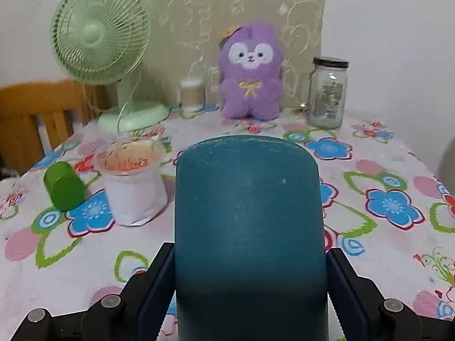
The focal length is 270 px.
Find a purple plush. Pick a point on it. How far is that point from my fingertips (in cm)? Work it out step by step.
Where the fingertips would meet: pixel (249, 249), depth: about 13.1 cm
Purple plush: pixel (251, 57), depth: about 52.4 cm
Ahead = object depth - fingertip depth = 52.4 - 13.1 = 39.3 cm
Right of the fingertips: about 0.2 cm
Down from the fingertips: about -28.7 cm
Total distance = sqrt(ahead^2 + right^2 + down^2) = sqrt(39.3^2 + 0.2^2 + (-28.7)^2) = 48.7 cm
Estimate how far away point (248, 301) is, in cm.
8.4
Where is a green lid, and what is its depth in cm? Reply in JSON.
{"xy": [65, 186], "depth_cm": 27.4}
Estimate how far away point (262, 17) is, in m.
0.55
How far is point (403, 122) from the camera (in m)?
0.66
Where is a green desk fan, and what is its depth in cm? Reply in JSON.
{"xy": [101, 21], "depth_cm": 36.5}
